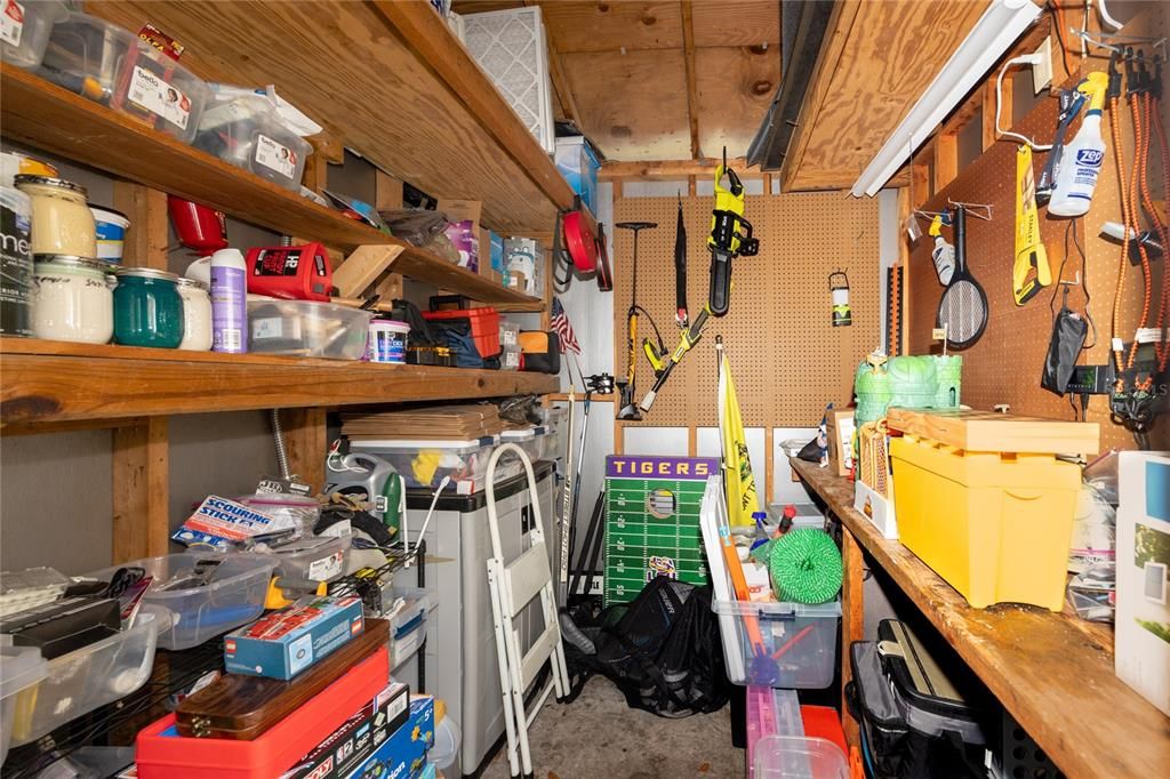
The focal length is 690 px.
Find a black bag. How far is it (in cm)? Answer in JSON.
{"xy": [659, 650], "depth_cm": 242.6}
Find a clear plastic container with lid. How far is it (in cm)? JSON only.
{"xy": [125, 74], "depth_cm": 112.3}
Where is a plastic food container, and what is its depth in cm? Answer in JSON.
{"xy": [205, 599], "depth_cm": 125.9}
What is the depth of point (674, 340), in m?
3.163
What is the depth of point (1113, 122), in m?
1.462
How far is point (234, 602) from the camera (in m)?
1.298
